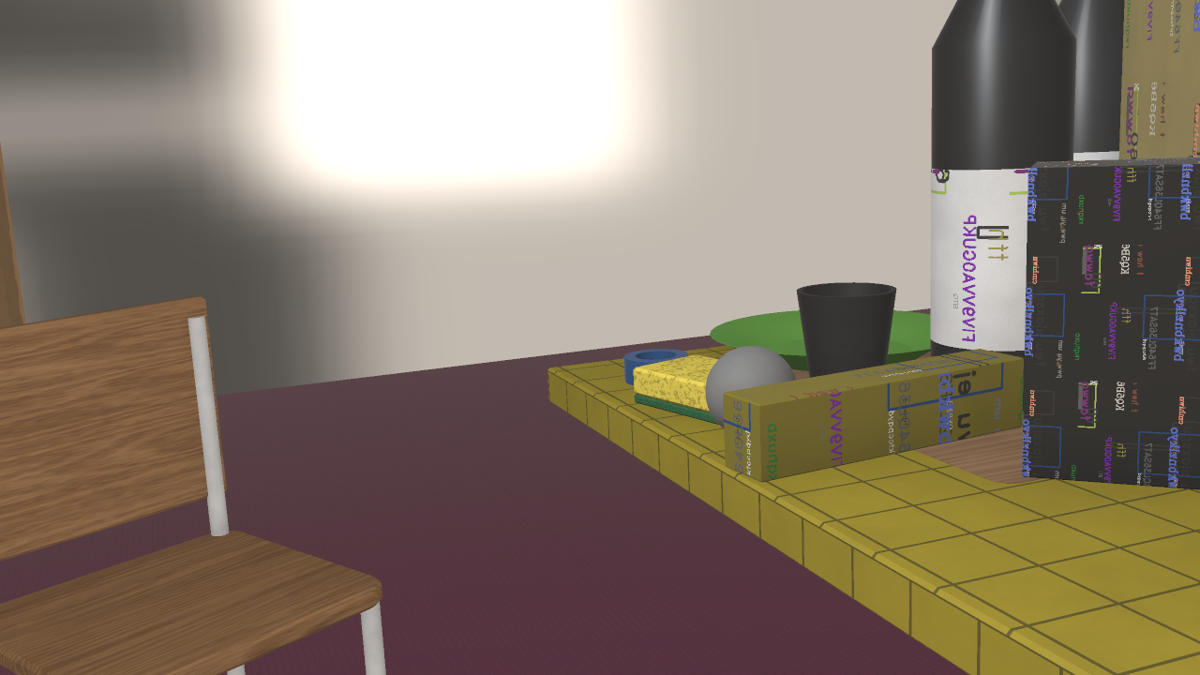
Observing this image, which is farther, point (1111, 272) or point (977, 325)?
point (977, 325)

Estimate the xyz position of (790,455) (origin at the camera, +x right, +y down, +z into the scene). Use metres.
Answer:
(0.104, 0.064, 0.634)

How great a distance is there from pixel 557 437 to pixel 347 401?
44.55 inches

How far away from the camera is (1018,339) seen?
737 millimetres

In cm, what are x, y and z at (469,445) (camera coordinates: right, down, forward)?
(-45.5, 37.7, 403.8)

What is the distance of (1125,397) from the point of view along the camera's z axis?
589 mm

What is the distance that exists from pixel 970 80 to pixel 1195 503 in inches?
11.50

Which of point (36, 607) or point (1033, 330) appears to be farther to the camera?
point (36, 607)

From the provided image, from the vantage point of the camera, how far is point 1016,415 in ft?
2.32

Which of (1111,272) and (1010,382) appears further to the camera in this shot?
(1010,382)

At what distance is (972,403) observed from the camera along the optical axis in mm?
689

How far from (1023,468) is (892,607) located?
0.15m

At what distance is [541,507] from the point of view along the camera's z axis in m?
3.35

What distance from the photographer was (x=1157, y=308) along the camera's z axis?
0.57 m

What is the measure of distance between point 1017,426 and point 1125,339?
13.6 cm

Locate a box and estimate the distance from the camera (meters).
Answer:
(870, 412), 0.655 meters

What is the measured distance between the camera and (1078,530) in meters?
0.54

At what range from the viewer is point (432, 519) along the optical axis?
3.30 m
